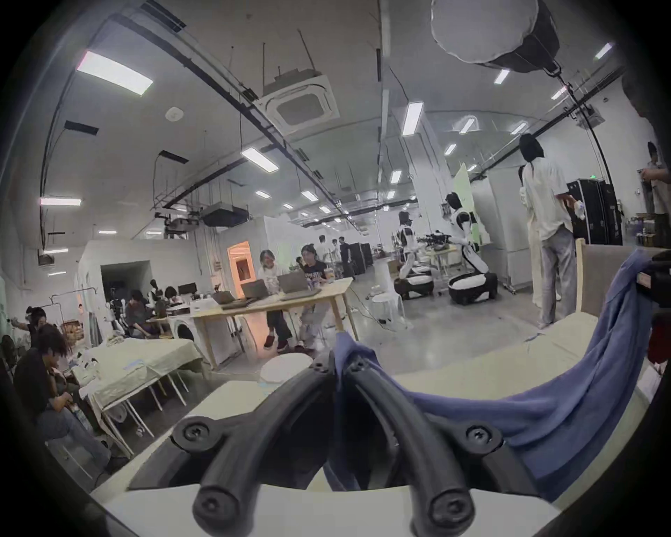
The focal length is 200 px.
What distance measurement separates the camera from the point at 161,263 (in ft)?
16.304

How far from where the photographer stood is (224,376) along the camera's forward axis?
1.780 meters

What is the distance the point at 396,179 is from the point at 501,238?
5.079m

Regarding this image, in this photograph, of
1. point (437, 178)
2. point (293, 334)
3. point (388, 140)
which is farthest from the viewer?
point (388, 140)

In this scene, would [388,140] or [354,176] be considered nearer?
[388,140]

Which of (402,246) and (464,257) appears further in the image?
(402,246)

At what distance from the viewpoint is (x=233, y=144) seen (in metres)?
4.599

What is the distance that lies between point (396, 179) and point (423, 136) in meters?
1.963

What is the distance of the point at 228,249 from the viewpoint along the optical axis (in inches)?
275.79

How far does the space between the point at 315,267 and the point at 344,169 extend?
7.185 meters

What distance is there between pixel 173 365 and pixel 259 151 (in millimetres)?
3810

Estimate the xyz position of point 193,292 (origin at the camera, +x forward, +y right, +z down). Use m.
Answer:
(5.734, -4.962, 0.800)

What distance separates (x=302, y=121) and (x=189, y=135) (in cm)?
373.5

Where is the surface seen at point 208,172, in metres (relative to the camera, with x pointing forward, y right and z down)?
(5.367, -4.349, -3.278)

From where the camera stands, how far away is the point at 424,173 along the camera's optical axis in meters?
4.859

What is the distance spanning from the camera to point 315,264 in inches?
95.76

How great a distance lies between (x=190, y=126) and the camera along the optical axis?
3234mm

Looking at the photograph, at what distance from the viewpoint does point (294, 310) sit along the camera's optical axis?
2.490 m

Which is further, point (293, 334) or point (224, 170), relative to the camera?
point (224, 170)

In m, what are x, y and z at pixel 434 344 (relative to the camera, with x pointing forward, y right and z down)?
(1.659, 0.936, 0.722)

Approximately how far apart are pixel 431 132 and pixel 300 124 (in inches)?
167.49

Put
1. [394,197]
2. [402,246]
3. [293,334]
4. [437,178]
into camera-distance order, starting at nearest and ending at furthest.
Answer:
[293,334] < [402,246] < [437,178] < [394,197]

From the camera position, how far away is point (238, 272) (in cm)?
733.9
